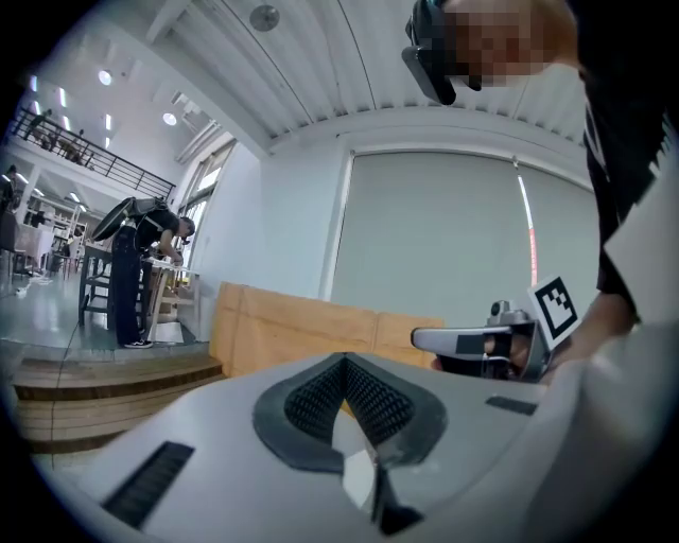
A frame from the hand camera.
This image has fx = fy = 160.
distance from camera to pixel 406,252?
Roughly 119.7 centimetres
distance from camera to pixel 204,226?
Roughly 212.3 centimetres
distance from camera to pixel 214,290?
Roughly 167.7 centimetres
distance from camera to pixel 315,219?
Roughly 131.4 centimetres
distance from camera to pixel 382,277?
Roughly 122.8 centimetres
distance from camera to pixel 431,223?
Roughly 116.9 centimetres
